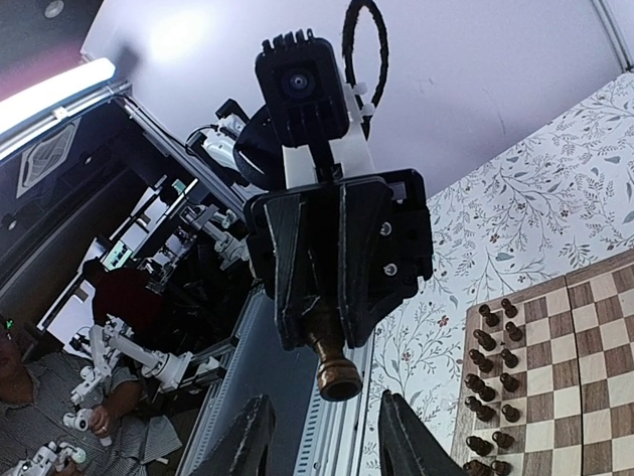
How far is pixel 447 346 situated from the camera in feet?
1.452

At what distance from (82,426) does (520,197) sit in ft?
4.079

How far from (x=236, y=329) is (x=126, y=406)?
49.4 cm

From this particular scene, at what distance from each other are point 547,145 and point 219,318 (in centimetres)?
331.5

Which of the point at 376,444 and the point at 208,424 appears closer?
the point at 376,444

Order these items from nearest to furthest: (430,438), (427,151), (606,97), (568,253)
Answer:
(430,438)
(568,253)
(606,97)
(427,151)

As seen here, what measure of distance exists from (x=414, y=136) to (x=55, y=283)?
369.7cm

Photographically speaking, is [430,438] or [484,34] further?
[484,34]

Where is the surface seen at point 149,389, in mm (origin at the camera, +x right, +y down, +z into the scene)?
(-615, 558, 1074)

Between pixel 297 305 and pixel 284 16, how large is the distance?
0.689m

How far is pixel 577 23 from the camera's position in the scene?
0.478 m

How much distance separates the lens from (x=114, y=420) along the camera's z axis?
857 millimetres

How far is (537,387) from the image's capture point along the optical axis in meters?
0.280

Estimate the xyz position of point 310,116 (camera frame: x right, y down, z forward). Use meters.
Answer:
(-0.003, -0.056, 0.151)

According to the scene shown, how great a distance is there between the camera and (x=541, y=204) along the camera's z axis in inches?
18.55

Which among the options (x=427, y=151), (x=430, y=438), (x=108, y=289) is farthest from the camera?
(x=108, y=289)

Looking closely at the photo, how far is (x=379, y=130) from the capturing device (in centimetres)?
73.9

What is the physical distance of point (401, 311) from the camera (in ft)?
1.867

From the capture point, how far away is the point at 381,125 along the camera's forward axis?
0.730 meters

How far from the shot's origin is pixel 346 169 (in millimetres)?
186

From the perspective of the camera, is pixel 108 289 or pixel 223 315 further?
pixel 223 315

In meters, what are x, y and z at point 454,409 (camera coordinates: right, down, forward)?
(0.168, 0.210, 0.363)

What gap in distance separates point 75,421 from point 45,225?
131.57 inches
